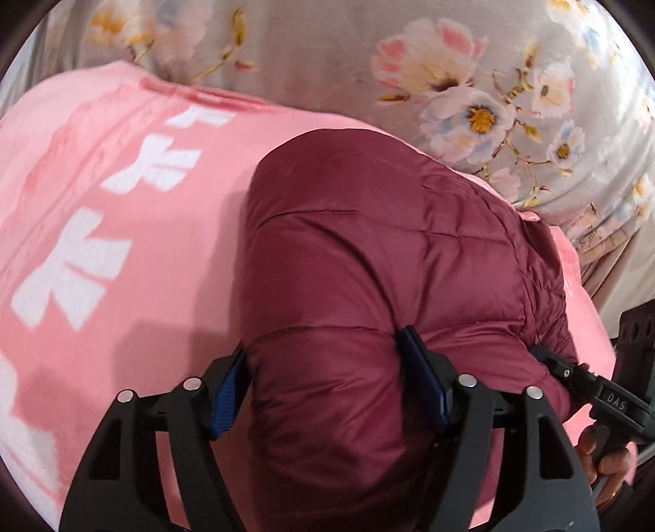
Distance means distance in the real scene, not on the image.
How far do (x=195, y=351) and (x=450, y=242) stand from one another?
0.161m

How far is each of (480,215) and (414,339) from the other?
0.122 m

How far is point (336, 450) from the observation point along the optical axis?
61 mm

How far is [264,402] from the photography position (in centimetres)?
8.1

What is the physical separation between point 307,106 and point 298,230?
1.257 feet

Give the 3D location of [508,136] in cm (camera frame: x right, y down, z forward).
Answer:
(40.5, -28.6, 40.0)

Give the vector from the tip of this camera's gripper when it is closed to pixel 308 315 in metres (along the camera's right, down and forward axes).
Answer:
(-0.006, -0.017, -0.042)

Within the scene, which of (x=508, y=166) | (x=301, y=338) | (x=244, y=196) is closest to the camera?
(x=301, y=338)

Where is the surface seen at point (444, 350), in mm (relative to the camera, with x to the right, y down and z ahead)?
(59, 44, 112)

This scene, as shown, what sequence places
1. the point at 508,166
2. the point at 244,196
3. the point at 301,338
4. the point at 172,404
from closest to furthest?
the point at 172,404 → the point at 301,338 → the point at 244,196 → the point at 508,166

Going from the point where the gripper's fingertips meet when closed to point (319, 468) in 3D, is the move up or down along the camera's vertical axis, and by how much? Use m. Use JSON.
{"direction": "down", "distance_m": 0.029}

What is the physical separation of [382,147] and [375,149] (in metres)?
0.013

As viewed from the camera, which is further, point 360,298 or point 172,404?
point 360,298

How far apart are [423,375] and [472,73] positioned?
0.490 meters

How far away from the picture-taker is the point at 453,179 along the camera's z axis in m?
0.185

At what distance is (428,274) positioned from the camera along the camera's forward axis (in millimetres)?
125

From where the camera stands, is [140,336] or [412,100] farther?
[412,100]

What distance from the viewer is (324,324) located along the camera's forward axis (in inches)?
3.43

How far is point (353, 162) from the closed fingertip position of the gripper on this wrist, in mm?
98

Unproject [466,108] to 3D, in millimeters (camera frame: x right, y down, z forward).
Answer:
(270, -303, 364)

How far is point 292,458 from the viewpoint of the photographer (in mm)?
65

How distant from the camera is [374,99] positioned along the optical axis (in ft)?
1.213

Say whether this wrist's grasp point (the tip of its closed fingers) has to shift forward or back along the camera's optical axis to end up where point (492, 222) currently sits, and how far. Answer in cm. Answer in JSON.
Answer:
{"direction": "forward", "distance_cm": 3.1}

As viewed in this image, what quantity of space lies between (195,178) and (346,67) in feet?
0.972

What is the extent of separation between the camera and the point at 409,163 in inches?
6.91

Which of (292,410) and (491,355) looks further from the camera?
(491,355)

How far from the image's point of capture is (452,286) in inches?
4.87
